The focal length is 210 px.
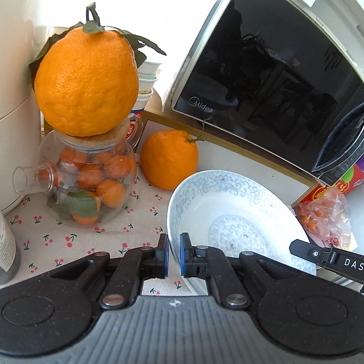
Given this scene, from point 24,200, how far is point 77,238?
0.094 meters

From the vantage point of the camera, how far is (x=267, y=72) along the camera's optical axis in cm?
25.3

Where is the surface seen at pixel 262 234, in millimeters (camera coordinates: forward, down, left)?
(212, 57, -89)

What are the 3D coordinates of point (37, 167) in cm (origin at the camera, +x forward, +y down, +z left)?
(16.8, -1.6, 14.0)

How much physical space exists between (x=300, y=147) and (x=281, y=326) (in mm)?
382

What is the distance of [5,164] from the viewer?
14.3 cm

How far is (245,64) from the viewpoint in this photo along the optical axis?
24.4 cm

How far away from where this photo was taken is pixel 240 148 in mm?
403

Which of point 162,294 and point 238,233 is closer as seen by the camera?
point 238,233

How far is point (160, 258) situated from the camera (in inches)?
3.89

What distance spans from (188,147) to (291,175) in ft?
0.992

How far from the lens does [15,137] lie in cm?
14.7

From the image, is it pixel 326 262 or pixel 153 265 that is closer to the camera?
pixel 153 265

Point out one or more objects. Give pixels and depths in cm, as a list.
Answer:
- blue-patterned white bowl [232,221]: 20.6 cm
- cherry-print tablecloth [70,238]: 21.5 cm
- big orange [86,84]: 11.9 cm

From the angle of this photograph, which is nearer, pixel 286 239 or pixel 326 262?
pixel 326 262

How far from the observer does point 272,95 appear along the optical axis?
0.279m

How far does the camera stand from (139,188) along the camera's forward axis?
314 millimetres

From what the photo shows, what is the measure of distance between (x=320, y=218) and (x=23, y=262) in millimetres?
745
